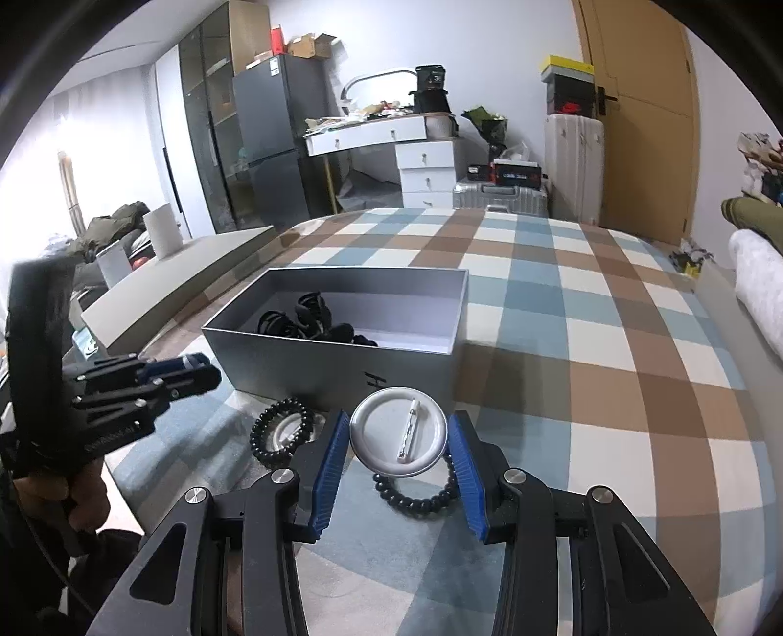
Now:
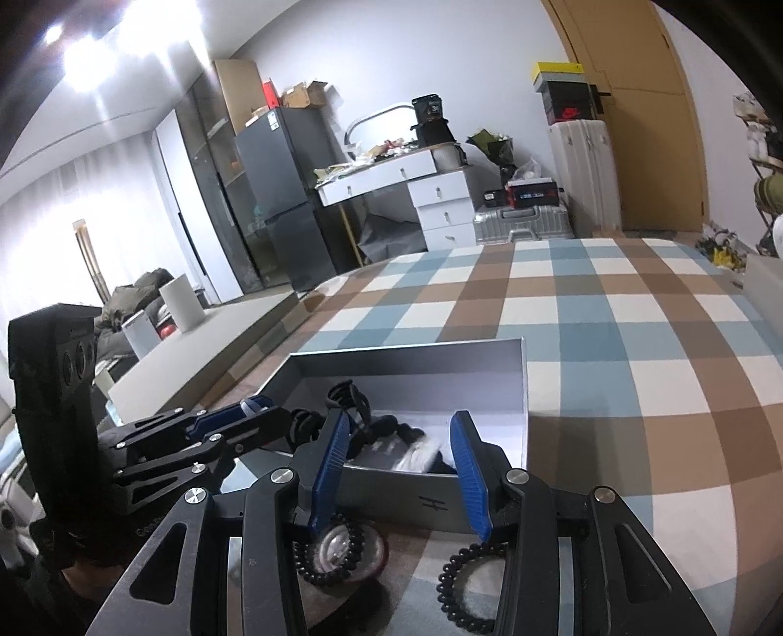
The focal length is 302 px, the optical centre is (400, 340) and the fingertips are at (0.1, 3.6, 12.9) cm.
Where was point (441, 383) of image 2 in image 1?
[392, 303]
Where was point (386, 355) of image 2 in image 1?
[350, 275]
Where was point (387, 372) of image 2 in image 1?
[349, 290]
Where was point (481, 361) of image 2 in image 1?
[427, 286]
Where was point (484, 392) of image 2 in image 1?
[429, 314]
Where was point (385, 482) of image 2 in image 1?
[336, 358]
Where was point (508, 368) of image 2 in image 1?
[449, 295]
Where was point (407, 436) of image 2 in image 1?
[362, 343]
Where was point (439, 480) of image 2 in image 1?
[380, 353]
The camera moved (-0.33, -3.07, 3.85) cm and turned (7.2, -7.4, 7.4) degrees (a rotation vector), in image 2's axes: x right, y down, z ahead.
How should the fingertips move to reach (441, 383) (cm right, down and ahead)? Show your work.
Same point in image 1: (392, 303)
Lens distortion: small
Without the rotation = (392, 303) rotated by (-7.2, 7.4, -7.4) degrees = (429, 340)
Parallax in y = 340 - 383 = -43 px
Pixels from centre = 340 - 340 = 0 px
Depth = (focal length × move down - pixels from centre × move ahead) / parallax = (302 × (-3.07) - 0 × 3.85) / (-43) = (-927.14 - 0) / (-43) = -927.14 / (-43) = 21.6 cm
Right of the camera = (x - centre x) × depth / focal length = (441 - 400) × 21.6 / 302 = 2.9 cm
Down from the camera = (y - centre y) × depth / focal length = (383 - 340) × 21.6 / 302 = 3.1 cm
Offset = (right, down, depth) - fingertips = (2.9, 3.1, 21.6) - (0.1, 3.6, 12.9) = (2.8, -0.5, 8.7) cm
Between the fingers? no
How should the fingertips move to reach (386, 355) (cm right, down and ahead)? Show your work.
Same point in image 1: (350, 275)
Lens distortion: too large to triangulate
Depth by eye ≈ 21.1 cm
Right of the camera = (x - centre x) × depth / focal length = (386 - 400) × 21.1 / 302 = -1.0 cm
Down from the camera = (y - centre y) × depth / focal length = (355 - 340) × 21.1 / 302 = 1.0 cm
Offset = (right, down, depth) - fingertips = (-1.0, 1.0, 21.1) - (0.1, 3.6, 12.9) = (-1.1, -2.6, 8.2) cm
Between the fingers? no
